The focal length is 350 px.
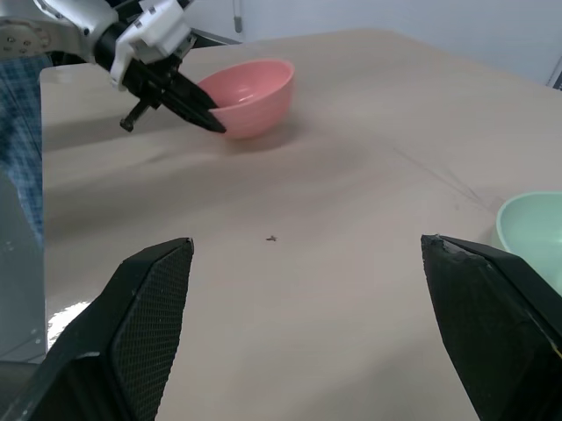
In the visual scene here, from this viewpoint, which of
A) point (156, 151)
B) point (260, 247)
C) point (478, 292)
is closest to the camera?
point (478, 292)

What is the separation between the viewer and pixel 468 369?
0.251ft

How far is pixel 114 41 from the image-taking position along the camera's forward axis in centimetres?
32.5

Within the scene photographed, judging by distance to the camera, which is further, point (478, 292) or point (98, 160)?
point (98, 160)

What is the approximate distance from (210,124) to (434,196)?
0.239 m

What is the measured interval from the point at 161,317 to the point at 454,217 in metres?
0.303

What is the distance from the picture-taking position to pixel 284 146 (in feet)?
1.304

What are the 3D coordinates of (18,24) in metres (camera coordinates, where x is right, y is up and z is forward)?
(-0.233, 0.167, 0.309)

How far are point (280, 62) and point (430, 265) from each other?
38.3 centimetres

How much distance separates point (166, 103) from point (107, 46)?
0.072 metres

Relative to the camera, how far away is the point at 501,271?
6.9 cm

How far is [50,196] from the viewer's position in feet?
1.088

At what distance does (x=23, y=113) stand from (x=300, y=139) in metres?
0.745

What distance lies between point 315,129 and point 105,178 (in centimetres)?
24.5

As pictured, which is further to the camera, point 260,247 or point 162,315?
point 260,247

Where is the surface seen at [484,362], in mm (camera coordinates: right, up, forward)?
(43, -32, 71)

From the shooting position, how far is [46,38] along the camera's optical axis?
327mm

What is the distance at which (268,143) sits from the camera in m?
0.401

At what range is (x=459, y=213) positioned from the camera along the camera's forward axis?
31.7 centimetres

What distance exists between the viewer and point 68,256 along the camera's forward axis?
0.276 metres

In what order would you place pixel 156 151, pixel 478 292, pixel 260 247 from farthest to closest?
pixel 156 151
pixel 260 247
pixel 478 292

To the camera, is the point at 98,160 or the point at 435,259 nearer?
the point at 435,259

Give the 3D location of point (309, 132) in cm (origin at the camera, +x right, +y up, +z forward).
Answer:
(4.0, 9.5, 42.4)
